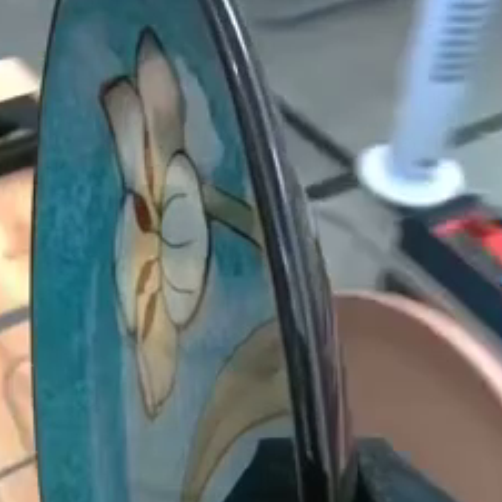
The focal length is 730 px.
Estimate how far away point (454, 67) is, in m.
1.787
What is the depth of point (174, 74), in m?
0.119
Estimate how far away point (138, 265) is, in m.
0.149
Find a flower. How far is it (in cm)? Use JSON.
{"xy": [161, 241], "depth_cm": 13.7}
